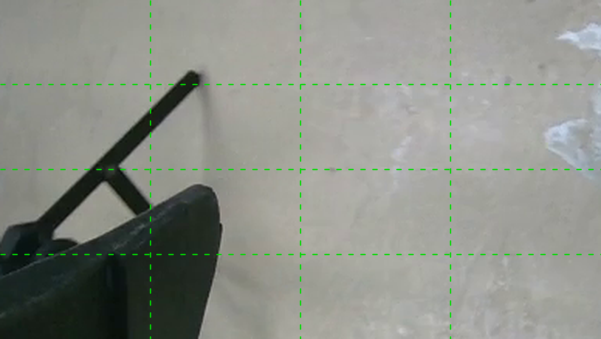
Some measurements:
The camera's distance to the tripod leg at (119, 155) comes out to 34 cm.
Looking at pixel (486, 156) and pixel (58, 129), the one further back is pixel (58, 129).
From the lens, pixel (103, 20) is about 41 cm away.
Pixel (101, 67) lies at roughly 41 cm from the camera.
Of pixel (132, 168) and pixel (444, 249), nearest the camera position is pixel (444, 249).
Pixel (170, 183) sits 38 cm from the camera.
